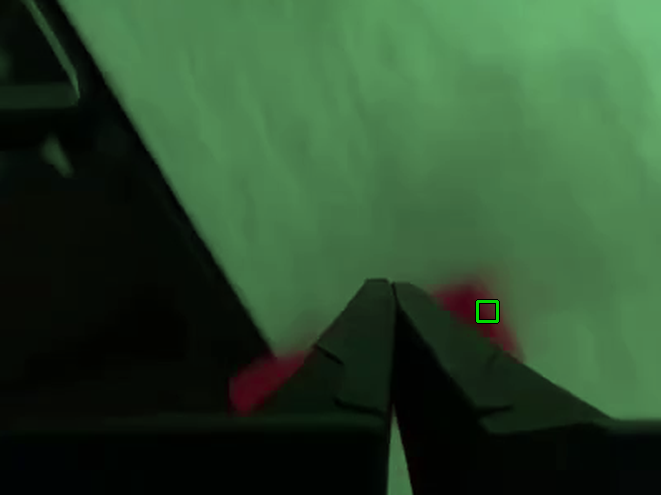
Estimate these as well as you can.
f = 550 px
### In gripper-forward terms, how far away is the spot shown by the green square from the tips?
23 millimeters.

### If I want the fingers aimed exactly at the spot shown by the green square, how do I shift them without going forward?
Right by 25 millimeters, then down by 15 millimeters.

